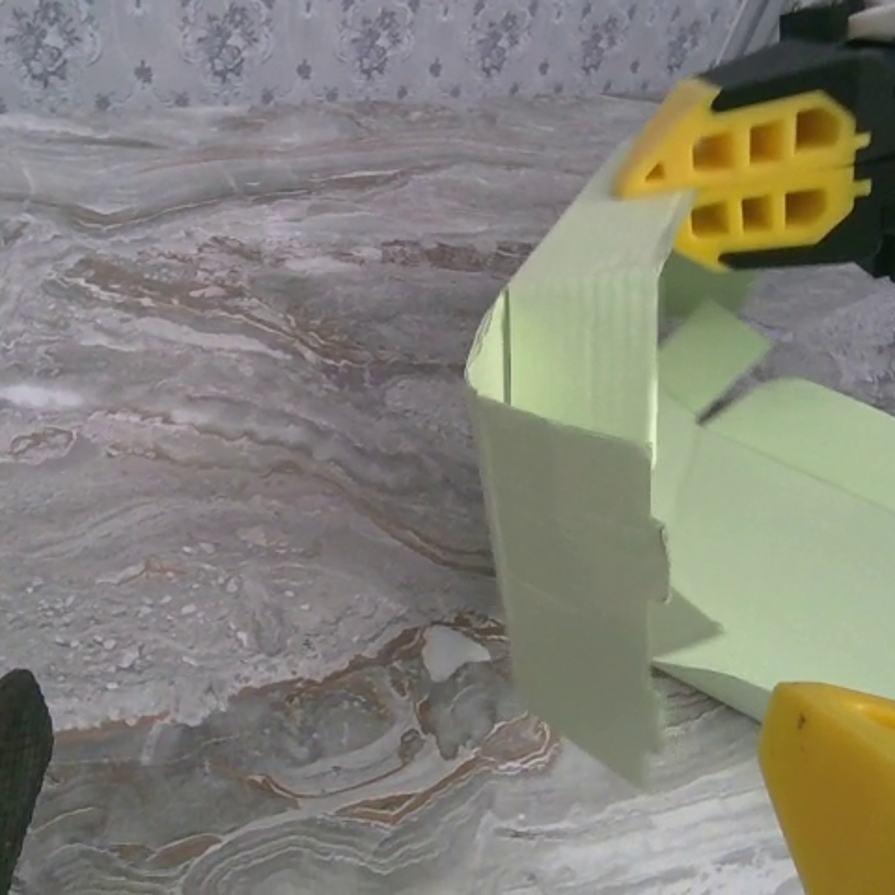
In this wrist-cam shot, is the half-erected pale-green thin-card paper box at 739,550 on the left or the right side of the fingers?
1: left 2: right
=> 2
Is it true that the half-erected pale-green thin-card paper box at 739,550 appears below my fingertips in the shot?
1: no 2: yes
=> 1
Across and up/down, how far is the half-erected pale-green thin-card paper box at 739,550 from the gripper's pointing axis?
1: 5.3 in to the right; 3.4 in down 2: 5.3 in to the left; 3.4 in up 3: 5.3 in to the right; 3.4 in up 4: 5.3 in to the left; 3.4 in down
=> 1
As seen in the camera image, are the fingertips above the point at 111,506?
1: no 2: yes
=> 1
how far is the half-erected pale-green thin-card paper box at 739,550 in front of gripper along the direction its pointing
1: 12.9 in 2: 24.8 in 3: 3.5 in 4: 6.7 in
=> 4
